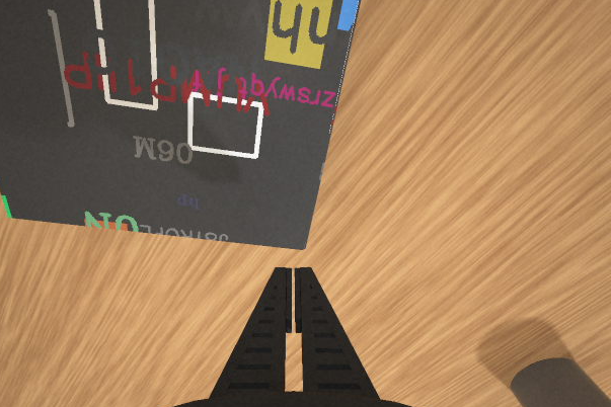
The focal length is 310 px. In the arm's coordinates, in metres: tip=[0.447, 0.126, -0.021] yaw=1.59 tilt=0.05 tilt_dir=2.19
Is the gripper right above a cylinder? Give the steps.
Cylinder: at (563, 402)
Where the gripper would land: (290, 229)
Error right in the picture ≈ 0.170 m
Error up in the picture ≈ -0.130 m
Picture right, in the arm's axes = (cos(yaw), sin(yaw)) = (cos(1.59), sin(1.59)) = (-0.019, 1.000)
Picture up, in the arm's axes = (-sin(yaw), cos(yaw)) = (-1.000, -0.019)
Move = error right × picture right + error up × picture up = 0.170 × (-0.019, 1.000) + (-0.130) × (-1.000, -0.019) = (0.127, 0.172) m
Target = tip + move = (0.447, 0.126) + (0.127, 0.172) = (0.574, 0.298) m
Distance to move = √(0.127² + 0.172²) = 0.214 m
Lined up (within 0.02 m)? 0.214 ≥ 0.02, so no
